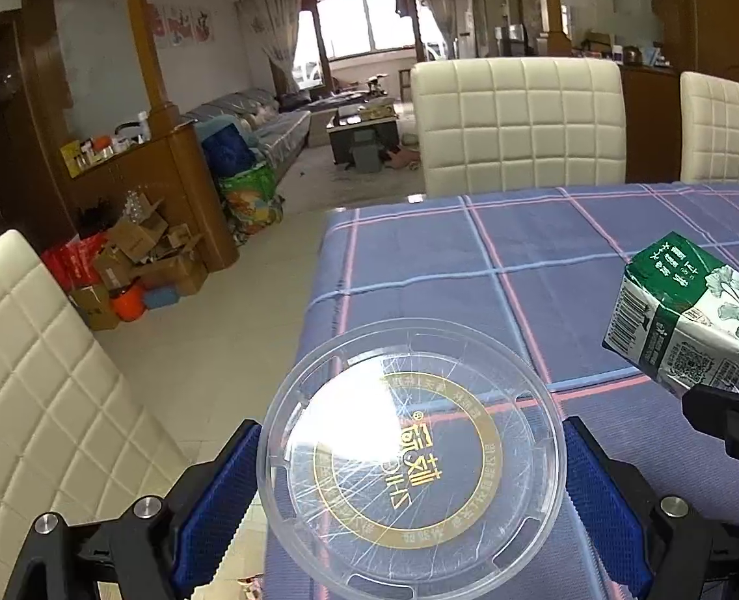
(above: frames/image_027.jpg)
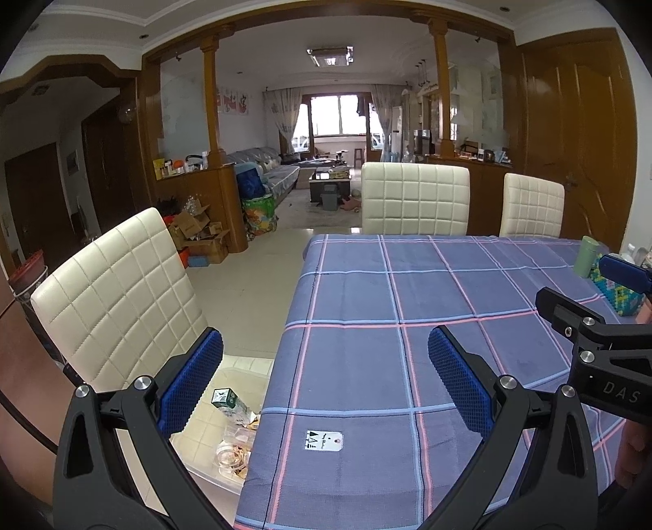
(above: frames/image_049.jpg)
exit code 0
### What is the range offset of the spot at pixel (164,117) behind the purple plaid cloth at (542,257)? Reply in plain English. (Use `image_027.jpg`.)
The spot at pixel (164,117) is farther from the camera than the purple plaid cloth at (542,257) by 1.37 metres.

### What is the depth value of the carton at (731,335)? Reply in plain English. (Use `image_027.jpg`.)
The range from the camera to the carton at (731,335) is 0.09 metres.

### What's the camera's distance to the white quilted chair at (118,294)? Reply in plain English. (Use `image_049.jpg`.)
The estimated depth of the white quilted chair at (118,294) from the camera is 0.37 metres.

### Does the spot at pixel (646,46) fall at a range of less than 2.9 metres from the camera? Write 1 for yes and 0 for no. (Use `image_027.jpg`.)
1

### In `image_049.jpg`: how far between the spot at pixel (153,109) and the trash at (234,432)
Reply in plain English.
A string stretched from the spot at pixel (153,109) to the trash at (234,432) would measure 2.80 metres.

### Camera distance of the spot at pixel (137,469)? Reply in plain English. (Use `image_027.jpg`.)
In camera coordinates, the spot at pixel (137,469) has a depth of 0.46 metres.

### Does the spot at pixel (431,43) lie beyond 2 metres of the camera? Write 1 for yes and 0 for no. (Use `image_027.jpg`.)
1

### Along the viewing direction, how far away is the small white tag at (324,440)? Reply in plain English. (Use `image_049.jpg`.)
Looking through the camera, the small white tag at (324,440) is about 0.24 metres away.

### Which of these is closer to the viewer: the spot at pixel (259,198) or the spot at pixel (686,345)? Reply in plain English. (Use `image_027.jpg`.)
Between the spot at pixel (259,198) and the spot at pixel (686,345), the one more in the foreground is the spot at pixel (686,345).

